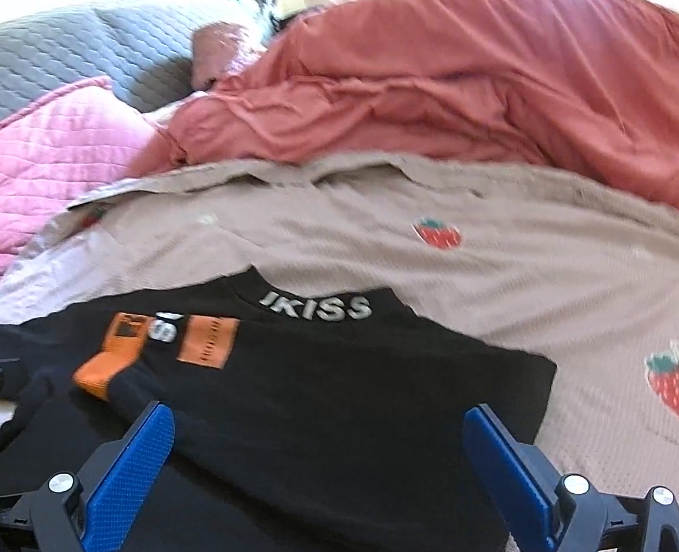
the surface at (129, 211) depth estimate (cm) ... 51
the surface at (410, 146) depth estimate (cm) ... 54
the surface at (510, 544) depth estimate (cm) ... 14
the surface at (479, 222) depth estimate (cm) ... 40
